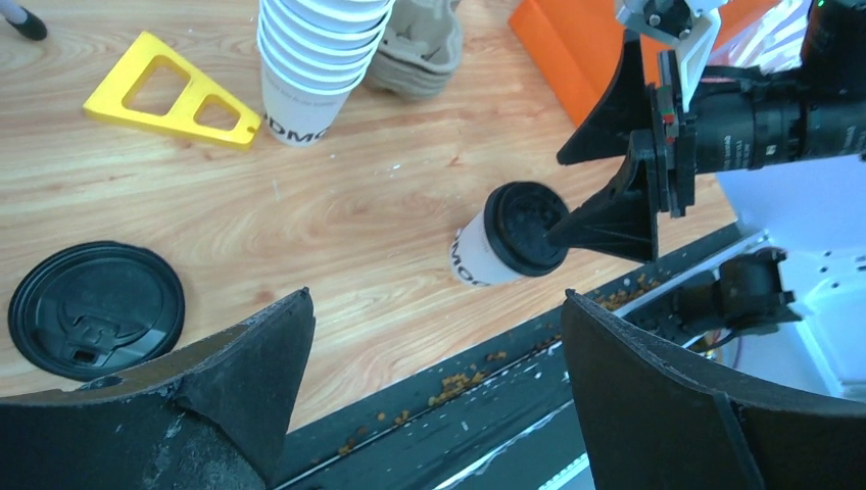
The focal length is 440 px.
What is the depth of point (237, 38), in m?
0.46
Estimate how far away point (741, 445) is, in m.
0.06
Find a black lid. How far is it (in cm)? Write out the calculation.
Location: (524, 209)
Opposite edges: (526, 182), (526, 276)
Size in the image = 276 − 182 = 94 px
Physical size ≈ 8.5 cm
Distance = focal length × physical size ÷ size in the image = 440 × 8.5 ÷ 94 = 39.8 cm
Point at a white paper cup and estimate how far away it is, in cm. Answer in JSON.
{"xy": [301, 107], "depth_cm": 37.3}
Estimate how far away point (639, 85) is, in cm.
32.4
